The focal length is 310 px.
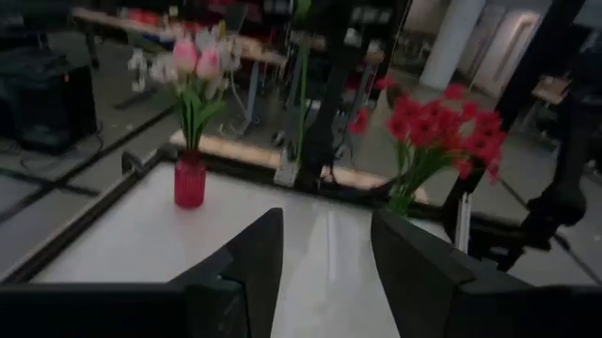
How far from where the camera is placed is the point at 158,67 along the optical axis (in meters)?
0.43

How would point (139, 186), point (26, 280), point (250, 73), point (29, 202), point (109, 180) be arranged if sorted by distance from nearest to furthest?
point (26, 280)
point (139, 186)
point (29, 202)
point (109, 180)
point (250, 73)

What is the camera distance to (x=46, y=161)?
6.455 ft

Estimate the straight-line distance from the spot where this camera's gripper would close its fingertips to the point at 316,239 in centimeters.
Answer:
53.3

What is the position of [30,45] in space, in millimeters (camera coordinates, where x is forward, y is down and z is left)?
(3046, -1276, 2750)

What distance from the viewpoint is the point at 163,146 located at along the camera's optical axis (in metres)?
0.77

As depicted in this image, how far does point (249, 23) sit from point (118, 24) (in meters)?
1.33

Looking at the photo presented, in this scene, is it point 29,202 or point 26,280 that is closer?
point 26,280

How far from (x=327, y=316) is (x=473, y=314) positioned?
1.550 feet

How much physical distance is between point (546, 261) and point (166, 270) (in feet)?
9.20

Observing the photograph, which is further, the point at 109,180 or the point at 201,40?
the point at 109,180

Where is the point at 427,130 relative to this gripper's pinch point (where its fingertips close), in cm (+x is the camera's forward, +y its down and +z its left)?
(33.4, -8.0, -17.2)

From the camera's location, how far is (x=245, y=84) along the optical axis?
11.501 ft

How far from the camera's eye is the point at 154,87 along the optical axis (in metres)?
3.46

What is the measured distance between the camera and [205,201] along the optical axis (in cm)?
65.7

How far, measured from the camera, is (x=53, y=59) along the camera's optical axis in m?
2.11

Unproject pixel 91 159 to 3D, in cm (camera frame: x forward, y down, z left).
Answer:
(209.4, -8.7, 146.6)

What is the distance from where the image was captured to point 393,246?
84 mm

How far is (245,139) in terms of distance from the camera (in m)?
2.86

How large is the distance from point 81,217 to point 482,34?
5666 millimetres

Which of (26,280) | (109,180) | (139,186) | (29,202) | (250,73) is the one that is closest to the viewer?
(26,280)

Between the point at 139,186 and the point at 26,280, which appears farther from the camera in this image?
the point at 139,186

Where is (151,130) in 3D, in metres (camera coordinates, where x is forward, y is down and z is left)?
(2.652, -0.365, 1.322)

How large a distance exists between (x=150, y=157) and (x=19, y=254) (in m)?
1.18

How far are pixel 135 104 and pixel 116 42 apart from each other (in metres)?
2.59

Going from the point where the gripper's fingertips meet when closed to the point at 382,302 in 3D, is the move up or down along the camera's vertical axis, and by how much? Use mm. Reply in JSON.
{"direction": "down", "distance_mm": 208}

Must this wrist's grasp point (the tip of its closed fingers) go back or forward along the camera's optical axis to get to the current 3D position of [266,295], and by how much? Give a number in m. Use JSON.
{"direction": "back", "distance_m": 0.031}
